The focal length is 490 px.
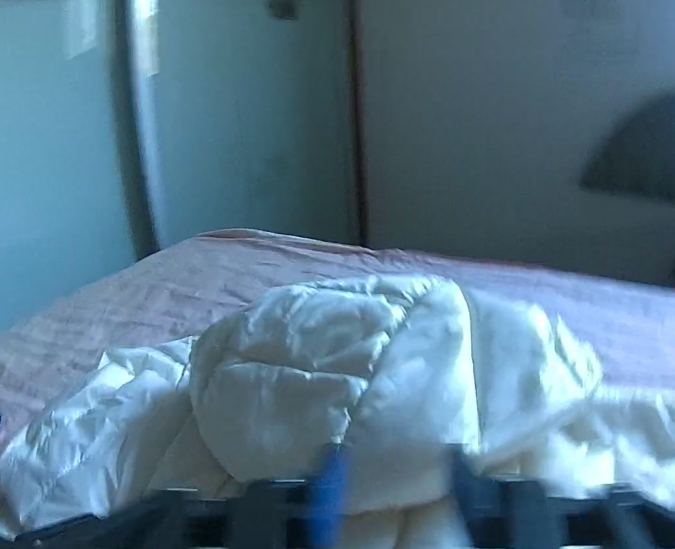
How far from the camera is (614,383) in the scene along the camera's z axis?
1.096 ft

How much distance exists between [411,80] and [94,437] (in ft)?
4.67

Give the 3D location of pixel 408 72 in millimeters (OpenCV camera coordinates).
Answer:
(206, -643, 1442)

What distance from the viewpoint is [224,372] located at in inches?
8.73

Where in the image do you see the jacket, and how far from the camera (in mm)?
(376, 381), 183 mm

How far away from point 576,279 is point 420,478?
1.496 ft

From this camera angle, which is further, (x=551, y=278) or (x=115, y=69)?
(x=115, y=69)

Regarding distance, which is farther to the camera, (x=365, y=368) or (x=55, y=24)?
(x=55, y=24)

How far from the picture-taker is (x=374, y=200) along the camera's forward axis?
1.66 meters

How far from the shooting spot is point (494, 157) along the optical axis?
1367 mm

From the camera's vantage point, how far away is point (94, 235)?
955 millimetres

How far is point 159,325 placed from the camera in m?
0.51

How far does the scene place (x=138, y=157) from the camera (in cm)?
101.1

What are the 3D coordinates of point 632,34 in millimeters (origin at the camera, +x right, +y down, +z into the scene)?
(750, -680, 1017)

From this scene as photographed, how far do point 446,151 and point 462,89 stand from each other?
0.666 feet

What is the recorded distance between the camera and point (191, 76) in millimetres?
1052

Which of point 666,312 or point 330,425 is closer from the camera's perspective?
point 330,425

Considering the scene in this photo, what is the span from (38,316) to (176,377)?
0.37 meters
